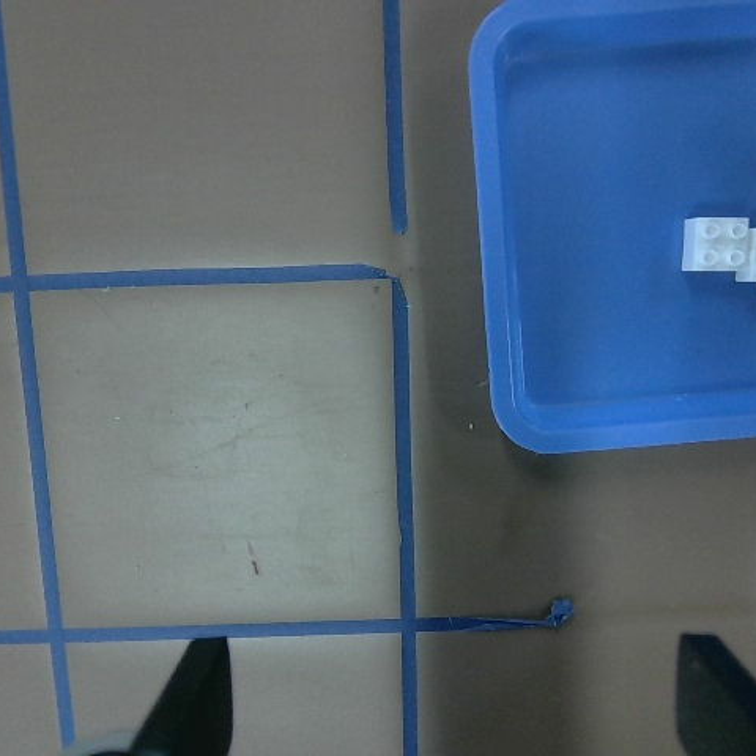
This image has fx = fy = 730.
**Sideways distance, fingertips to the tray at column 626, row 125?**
12.4 centimetres to the right.

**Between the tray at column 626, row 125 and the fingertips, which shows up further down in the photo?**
The fingertips.

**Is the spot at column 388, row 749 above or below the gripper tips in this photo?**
Below.

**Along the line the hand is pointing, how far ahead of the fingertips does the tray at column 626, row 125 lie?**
About 31.3 centimetres.

